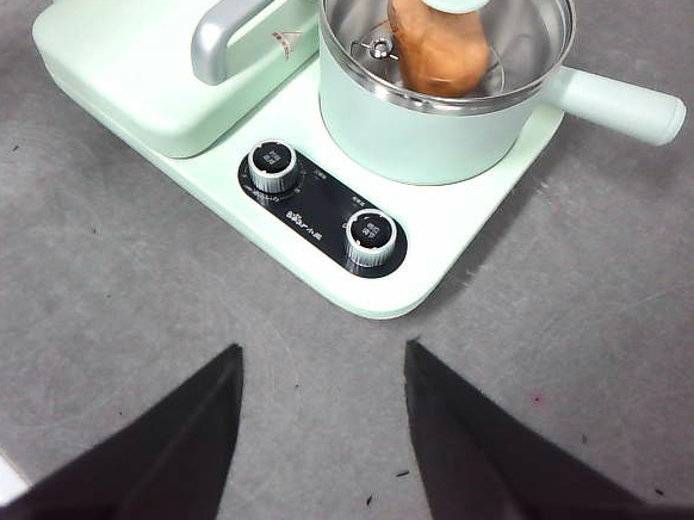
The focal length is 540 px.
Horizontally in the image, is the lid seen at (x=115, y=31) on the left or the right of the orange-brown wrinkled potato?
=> Left
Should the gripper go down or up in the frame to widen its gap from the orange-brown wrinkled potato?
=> Down
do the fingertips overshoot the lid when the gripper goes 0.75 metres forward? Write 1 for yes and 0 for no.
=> 1
